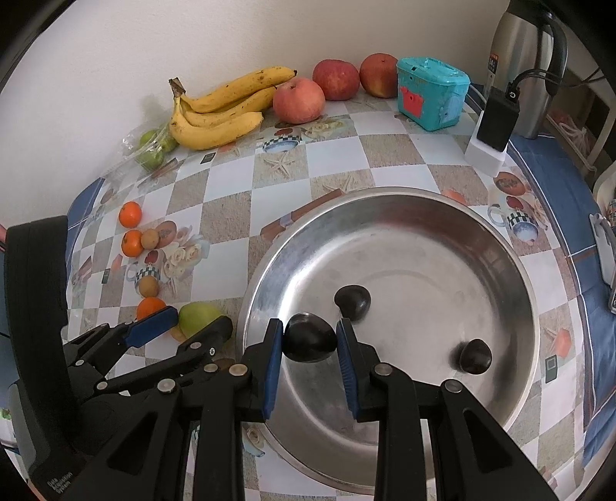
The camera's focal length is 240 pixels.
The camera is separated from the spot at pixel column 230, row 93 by 28 cm.
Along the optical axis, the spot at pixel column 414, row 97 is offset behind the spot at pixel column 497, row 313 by 7 cm.
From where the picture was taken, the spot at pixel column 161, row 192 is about 30 cm away.
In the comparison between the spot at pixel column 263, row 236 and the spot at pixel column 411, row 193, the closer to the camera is the spot at pixel column 411, row 193.
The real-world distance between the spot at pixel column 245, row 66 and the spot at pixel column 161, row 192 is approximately 27 cm.
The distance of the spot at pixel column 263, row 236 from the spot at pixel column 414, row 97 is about 25 cm.
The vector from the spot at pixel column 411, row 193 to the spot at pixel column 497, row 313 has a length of 13 cm.
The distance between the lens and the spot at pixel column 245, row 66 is 30 cm.
